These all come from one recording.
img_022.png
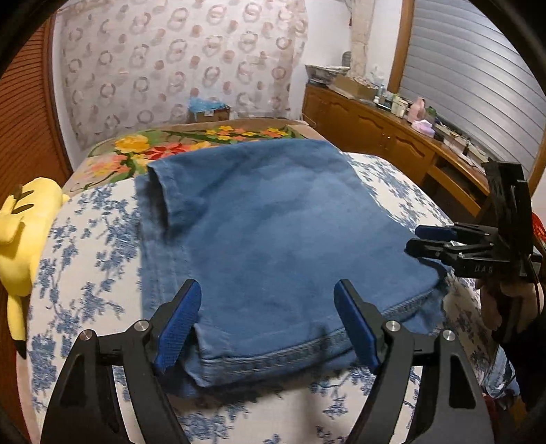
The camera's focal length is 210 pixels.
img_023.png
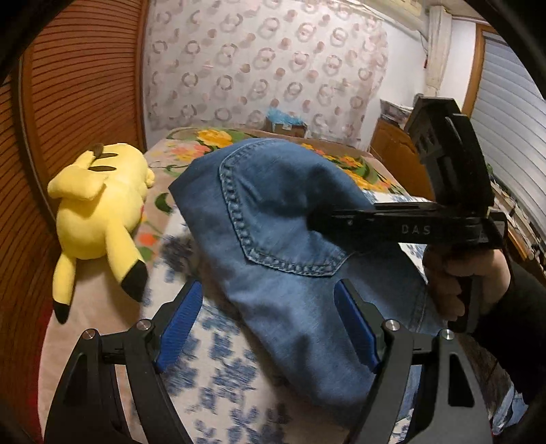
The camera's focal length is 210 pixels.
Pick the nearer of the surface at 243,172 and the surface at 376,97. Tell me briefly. The surface at 243,172 is closer.
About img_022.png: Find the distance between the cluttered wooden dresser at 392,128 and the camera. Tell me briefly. Somewhere near 1158 millimeters.
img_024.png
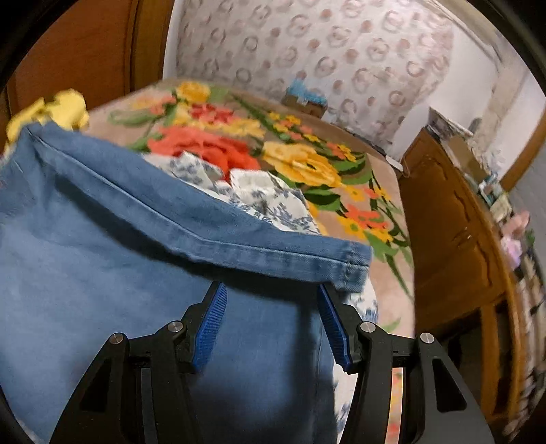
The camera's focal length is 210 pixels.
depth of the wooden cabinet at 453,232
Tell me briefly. 819 millimeters.
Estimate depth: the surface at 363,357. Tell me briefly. It's about 63 millimeters away.
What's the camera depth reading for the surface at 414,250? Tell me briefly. Depth: 1117 millimeters.
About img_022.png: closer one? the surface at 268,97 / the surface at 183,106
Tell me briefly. The surface at 183,106 is nearer the lens.
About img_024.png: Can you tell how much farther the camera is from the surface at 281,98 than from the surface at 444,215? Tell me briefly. Just about 599 millimeters.
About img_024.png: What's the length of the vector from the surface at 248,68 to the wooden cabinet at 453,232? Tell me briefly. I'd say 1848 millimeters.
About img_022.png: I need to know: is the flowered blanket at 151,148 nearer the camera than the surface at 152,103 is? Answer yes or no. yes
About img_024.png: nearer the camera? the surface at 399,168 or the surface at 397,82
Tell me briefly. The surface at 397,82, it seems.
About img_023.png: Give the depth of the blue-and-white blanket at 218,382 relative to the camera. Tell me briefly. 125 millimeters.
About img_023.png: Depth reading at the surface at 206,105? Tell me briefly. Approximately 1571 millimeters.
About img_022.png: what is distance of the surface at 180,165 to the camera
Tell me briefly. Its depth is about 195 millimeters.
